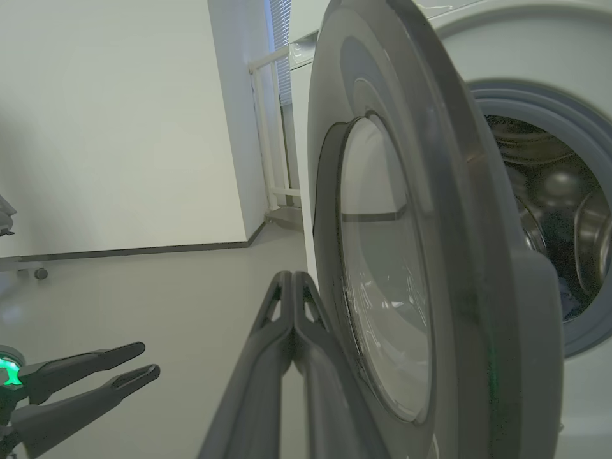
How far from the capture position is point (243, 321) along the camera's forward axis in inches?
38.95

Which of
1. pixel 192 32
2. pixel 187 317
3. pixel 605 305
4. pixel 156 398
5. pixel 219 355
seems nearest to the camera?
pixel 605 305

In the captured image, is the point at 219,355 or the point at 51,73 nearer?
the point at 219,355

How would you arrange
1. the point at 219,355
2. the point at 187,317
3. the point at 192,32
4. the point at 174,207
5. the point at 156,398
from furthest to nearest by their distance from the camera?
the point at 174,207
the point at 192,32
the point at 187,317
the point at 219,355
the point at 156,398

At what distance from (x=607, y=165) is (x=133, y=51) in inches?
70.20

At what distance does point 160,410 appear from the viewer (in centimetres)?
67.8

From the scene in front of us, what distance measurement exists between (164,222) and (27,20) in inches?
47.04

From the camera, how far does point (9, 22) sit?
1382 mm

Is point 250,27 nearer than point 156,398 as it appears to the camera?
No

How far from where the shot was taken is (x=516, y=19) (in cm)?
24.4

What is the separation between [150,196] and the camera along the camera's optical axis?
5.421 ft

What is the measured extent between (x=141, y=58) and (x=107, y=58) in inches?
7.14

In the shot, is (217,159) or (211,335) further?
(217,159)

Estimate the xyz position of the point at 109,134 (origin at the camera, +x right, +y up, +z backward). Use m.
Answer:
(-1.037, 0.504, -1.570)

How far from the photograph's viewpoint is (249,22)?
167.0 centimetres

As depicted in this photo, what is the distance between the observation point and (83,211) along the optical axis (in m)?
1.700

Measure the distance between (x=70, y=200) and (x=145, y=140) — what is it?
1.995ft

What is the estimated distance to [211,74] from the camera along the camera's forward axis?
4.754ft

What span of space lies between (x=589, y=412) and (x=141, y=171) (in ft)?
5.949

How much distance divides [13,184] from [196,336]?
166.6 centimetres

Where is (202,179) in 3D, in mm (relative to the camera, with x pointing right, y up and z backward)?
(-542, 261, -1608)

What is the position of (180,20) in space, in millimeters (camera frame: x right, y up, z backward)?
(-577, 970, -1387)

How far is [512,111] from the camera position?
0.282 metres
